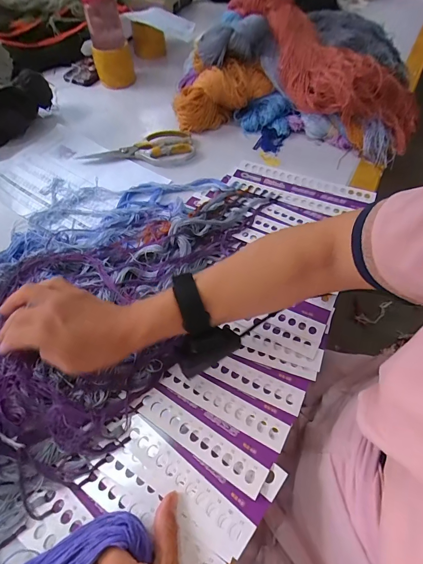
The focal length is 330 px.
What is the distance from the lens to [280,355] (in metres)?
0.401

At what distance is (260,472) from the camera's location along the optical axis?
32.9 cm

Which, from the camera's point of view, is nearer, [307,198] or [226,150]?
[307,198]

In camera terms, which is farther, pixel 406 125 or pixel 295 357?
pixel 406 125

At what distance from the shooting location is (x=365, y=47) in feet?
2.318

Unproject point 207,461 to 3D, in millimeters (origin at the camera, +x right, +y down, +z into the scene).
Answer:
(-4, 182, 336)

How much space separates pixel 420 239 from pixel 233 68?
59.9cm

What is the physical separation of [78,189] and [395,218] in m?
0.511

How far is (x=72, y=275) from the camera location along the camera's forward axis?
457 millimetres

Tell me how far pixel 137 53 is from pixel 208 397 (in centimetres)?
97.3

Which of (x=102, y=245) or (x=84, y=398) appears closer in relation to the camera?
(x=84, y=398)

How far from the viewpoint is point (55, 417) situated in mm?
336

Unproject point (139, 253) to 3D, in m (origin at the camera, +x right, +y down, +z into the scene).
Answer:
(-0.103, -0.042, 0.478)

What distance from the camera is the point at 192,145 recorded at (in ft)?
2.112

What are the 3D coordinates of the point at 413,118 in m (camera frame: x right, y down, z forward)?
(0.389, -0.314, 0.638)

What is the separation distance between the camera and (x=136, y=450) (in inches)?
13.65

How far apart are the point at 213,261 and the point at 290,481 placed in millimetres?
303

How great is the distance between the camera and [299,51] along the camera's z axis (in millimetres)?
674

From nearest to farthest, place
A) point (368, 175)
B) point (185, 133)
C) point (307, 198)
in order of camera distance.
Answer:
point (307, 198)
point (368, 175)
point (185, 133)

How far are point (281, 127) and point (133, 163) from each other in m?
0.309

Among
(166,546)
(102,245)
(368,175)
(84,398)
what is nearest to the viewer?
(166,546)

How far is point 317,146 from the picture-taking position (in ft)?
2.203

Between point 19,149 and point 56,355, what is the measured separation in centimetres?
52.6
